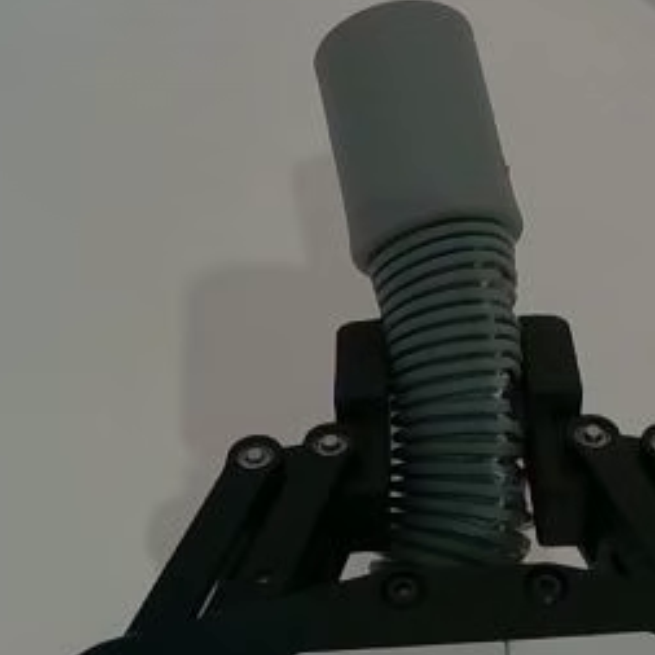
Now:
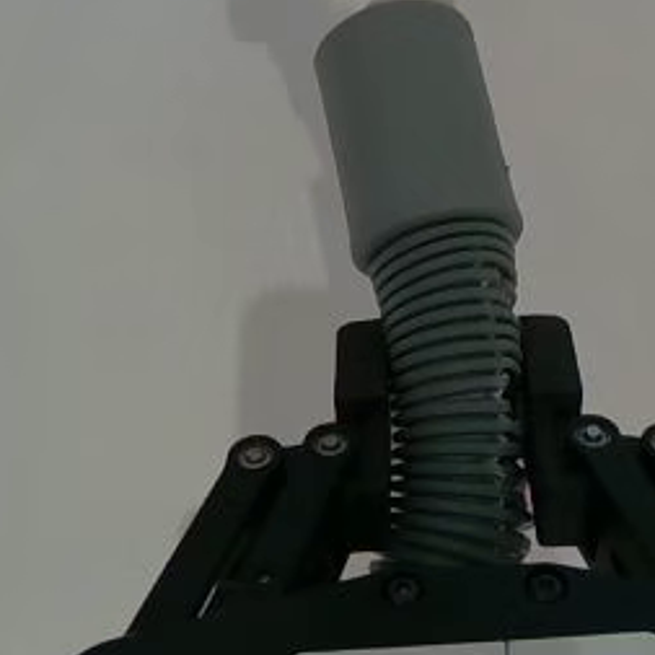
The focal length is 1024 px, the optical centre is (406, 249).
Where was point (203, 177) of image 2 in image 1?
out of view
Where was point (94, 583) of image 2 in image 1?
out of view
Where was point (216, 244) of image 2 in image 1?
out of view
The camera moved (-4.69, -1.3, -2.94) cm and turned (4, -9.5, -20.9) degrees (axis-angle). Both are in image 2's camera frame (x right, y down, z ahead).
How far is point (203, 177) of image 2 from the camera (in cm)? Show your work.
Same point in image 1: out of view, so can't triangulate
Depth ≈ 32.9 cm
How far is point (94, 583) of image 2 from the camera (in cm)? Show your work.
Same point in image 1: out of view, so can't triangulate
Depth ≈ 26.0 cm
